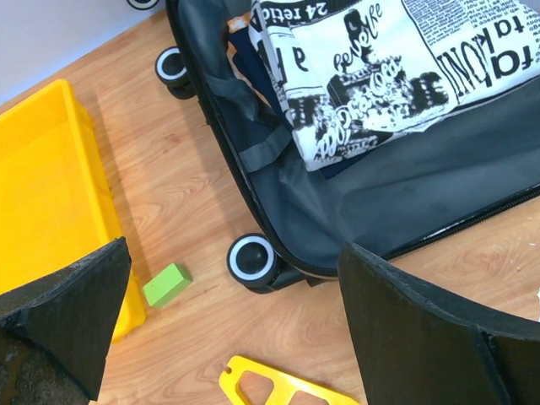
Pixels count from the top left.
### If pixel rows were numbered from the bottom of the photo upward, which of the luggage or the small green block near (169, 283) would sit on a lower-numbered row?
the small green block

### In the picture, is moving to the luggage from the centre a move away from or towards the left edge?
away from

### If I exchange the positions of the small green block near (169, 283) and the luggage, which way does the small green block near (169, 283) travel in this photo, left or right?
right

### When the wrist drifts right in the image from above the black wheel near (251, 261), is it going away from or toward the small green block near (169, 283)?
away from

